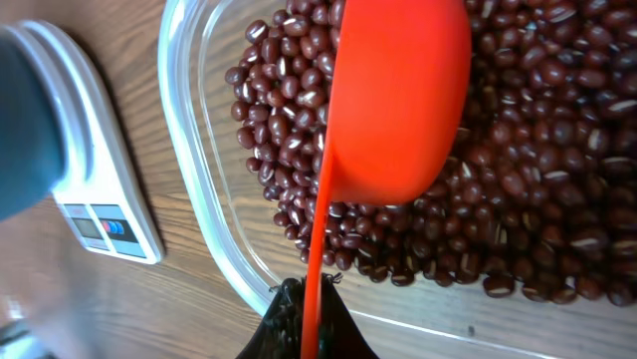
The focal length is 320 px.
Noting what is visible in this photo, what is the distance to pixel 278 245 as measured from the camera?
0.681ft

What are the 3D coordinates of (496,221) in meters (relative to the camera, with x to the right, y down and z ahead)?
(0.052, 0.013, 0.093)

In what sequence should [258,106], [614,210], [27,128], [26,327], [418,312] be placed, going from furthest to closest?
[26,327] > [27,128] > [418,312] > [258,106] > [614,210]

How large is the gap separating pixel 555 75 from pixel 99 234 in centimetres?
38.3

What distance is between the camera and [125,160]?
0.265 metres

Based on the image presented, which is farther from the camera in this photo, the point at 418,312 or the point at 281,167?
the point at 418,312

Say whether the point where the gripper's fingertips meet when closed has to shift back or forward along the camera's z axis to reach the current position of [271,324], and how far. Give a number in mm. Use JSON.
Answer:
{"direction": "back", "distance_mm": 29}

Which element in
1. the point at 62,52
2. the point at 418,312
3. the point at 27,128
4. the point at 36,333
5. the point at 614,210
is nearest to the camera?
the point at 614,210

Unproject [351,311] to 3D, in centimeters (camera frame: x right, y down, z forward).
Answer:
(2.1, 7.8, 18.9)

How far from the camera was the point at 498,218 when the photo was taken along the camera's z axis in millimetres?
93

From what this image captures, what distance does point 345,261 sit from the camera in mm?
114

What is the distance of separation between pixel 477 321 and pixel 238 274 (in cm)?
11.2

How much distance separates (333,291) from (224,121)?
14.7cm

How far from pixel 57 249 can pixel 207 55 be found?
0.483m

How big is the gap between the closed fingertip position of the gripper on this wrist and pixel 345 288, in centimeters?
9.7

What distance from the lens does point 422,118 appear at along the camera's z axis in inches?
3.14

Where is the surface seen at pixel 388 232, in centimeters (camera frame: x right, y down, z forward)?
(2.5, 1.9, 10.9)

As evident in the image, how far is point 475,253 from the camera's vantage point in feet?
0.311

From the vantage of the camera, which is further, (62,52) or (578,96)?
(62,52)

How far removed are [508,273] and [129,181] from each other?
0.274 m

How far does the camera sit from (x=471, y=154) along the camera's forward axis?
96 mm

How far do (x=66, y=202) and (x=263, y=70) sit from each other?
1.108ft

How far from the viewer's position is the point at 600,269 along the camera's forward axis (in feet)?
0.258

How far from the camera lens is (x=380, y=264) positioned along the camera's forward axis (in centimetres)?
10.7

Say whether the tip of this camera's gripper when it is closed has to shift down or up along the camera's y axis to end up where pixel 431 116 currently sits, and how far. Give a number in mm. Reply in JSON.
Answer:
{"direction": "up", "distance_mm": 50}

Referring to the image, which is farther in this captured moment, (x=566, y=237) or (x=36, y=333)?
(x=36, y=333)

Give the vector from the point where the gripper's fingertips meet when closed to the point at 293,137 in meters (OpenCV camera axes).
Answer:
(-0.008, -0.049, 0.017)
